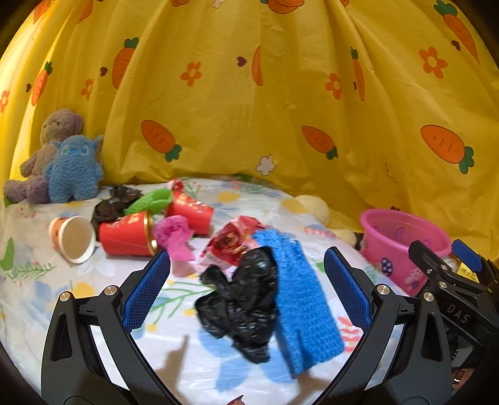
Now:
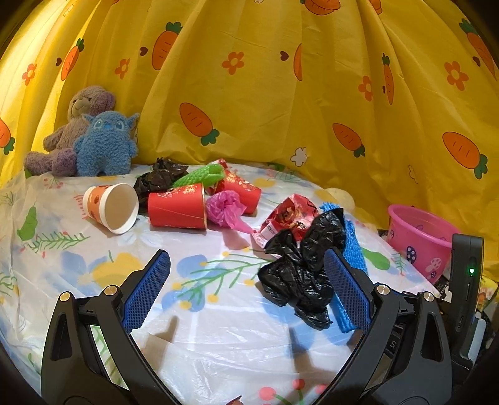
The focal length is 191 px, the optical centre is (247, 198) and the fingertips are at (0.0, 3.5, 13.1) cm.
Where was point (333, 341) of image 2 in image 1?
[271, 377]
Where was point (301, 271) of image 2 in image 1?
[232, 307]
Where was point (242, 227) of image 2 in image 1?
[183, 255]
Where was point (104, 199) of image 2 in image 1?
[61, 232]
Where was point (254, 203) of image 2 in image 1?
[205, 225]
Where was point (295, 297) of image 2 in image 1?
[231, 331]
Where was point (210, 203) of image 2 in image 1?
[156, 230]
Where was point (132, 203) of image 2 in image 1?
[88, 233]
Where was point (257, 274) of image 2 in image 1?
[195, 305]
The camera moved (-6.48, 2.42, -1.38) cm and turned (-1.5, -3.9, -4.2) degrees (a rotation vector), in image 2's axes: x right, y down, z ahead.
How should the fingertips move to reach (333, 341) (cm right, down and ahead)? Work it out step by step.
Match in image 1: (271, 377)
Lens distortion: too large to triangulate
Depth by eye ≈ 12.9 cm
Right of the camera ≈ 8.3 cm
Down from the camera ≈ 13.7 cm
From the fingertips = (right, down, depth) − fingertips = (8.3, 13.7, 12.9) − (0.0, 3.5, 13.1) = (8.3, 10.2, -0.2) cm
Between the fingers? no
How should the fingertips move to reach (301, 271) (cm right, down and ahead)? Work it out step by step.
Match in image 1: (232, 307)
Lens distortion: too large to triangulate
Depth by eye ≈ 17.2 cm
Right of the camera ≈ 5.3 cm
Down from the camera ≈ 7.1 cm
From the fingertips = (right, down, depth) − fingertips = (5.3, 7.1, 17.2) − (0.0, 3.5, 13.1) = (5.3, 3.6, 4.1) cm
Between the fingers? no
